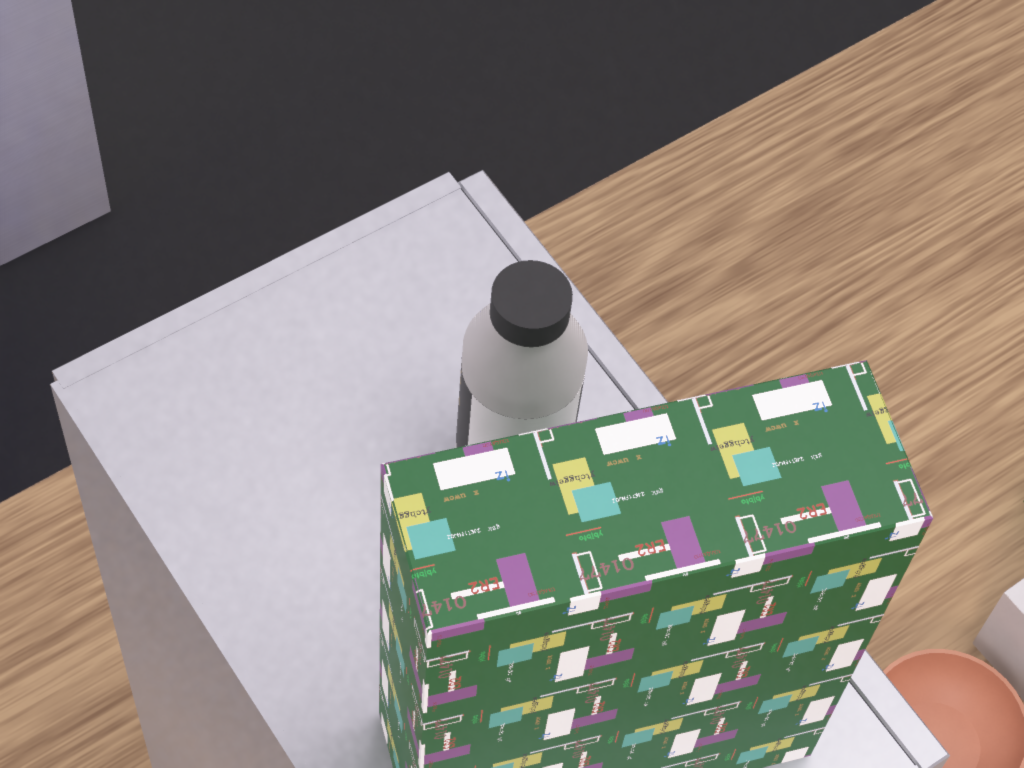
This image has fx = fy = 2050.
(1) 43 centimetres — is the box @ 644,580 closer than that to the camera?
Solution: No.
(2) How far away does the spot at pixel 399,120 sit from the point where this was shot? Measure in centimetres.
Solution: About 260.5 centimetres.
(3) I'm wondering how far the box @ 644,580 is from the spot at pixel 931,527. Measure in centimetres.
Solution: About 93.0 centimetres.
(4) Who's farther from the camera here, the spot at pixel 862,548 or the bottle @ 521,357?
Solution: The bottle @ 521,357.
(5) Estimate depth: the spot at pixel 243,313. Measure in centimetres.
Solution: About 88.8 centimetres.
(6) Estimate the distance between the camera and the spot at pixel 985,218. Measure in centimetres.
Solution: About 164.2 centimetres.
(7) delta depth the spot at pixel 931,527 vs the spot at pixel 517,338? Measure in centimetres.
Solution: About 74.4 centimetres.
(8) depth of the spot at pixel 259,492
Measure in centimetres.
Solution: About 84.4 centimetres.
